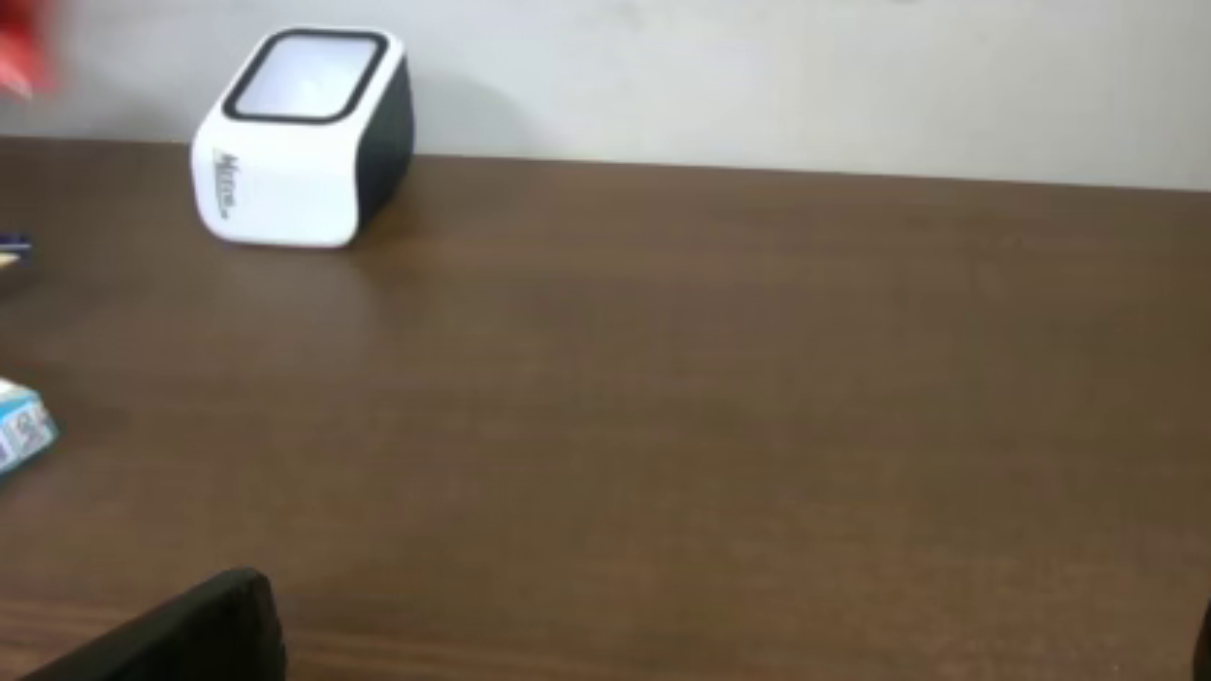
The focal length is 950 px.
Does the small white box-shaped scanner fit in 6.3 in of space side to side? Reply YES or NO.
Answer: YES
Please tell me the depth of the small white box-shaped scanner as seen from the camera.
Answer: Relative to the camera, the small white box-shaped scanner sits at a depth of 19.6 in.
